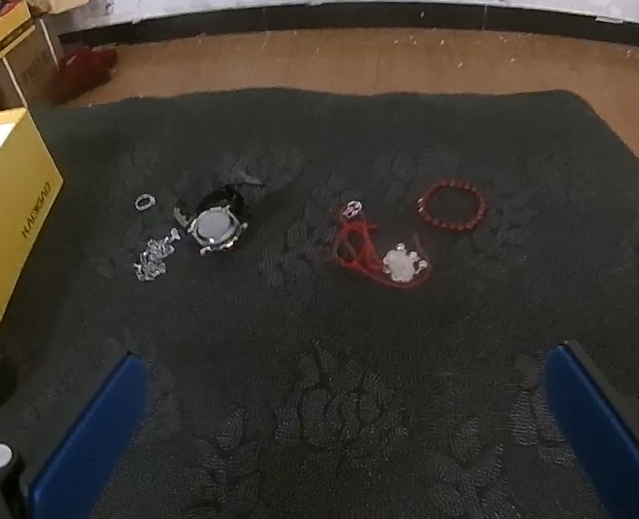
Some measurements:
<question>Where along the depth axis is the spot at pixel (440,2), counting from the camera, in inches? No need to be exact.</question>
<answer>59 in</answer>
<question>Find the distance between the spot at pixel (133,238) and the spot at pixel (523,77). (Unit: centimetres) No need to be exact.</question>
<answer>135 cm</answer>
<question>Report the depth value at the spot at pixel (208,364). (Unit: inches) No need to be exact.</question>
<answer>14 in</answer>
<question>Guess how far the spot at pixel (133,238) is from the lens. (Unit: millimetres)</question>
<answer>450 mm</answer>
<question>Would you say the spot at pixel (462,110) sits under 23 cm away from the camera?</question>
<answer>no</answer>
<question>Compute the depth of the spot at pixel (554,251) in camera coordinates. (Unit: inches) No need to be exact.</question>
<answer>16 in</answer>
